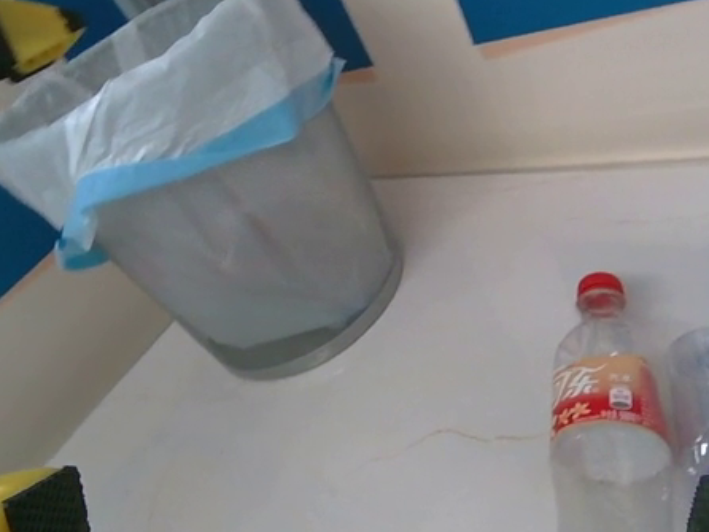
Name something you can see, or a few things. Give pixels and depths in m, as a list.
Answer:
- bin [224,202]: 0.438 m
- red-capped bottle [608,440]: 0.309 m

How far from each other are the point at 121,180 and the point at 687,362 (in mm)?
360

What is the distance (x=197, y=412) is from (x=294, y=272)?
0.18 m

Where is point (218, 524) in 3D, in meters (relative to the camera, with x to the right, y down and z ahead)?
(-0.102, 0.195, 0.466)

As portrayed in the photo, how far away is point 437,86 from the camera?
63.9 cm

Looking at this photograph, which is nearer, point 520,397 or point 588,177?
point 520,397

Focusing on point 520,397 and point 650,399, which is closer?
point 650,399

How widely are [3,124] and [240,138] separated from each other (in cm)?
22.2

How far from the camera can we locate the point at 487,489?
1.251ft

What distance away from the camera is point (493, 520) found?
365 mm

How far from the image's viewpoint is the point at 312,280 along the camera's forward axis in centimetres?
50.7

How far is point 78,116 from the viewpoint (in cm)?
37.8

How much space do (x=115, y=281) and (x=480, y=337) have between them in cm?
48.2

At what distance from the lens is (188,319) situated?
0.54m

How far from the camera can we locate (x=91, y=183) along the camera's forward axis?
391 mm

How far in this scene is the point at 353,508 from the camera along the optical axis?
419 mm

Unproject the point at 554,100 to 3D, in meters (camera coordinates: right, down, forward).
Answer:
(0.186, -0.153, 0.576)

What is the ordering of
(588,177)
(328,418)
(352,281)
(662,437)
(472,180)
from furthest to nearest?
(472,180) > (588,177) > (352,281) > (328,418) > (662,437)
